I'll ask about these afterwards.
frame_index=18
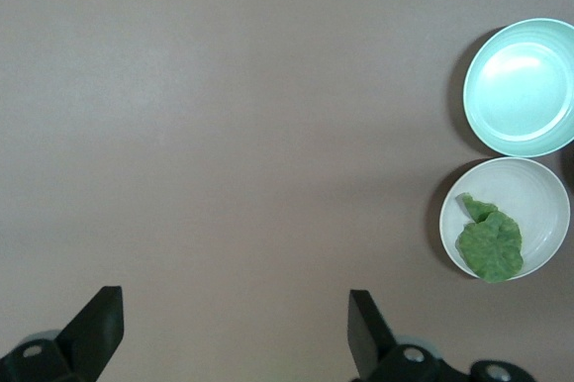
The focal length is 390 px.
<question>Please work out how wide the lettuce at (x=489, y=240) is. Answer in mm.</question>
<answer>99</answer>
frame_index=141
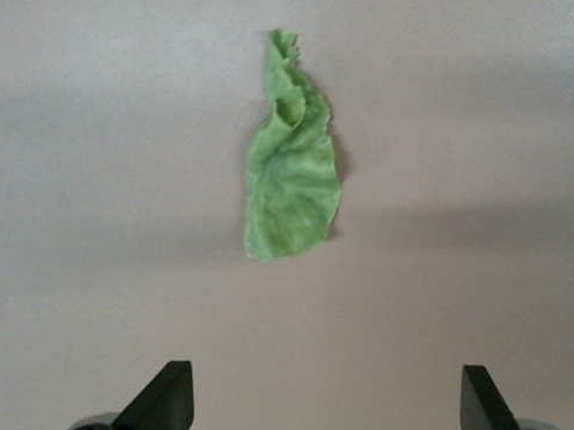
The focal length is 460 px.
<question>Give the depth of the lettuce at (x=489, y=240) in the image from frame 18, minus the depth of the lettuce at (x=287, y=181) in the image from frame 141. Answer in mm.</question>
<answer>279</answer>
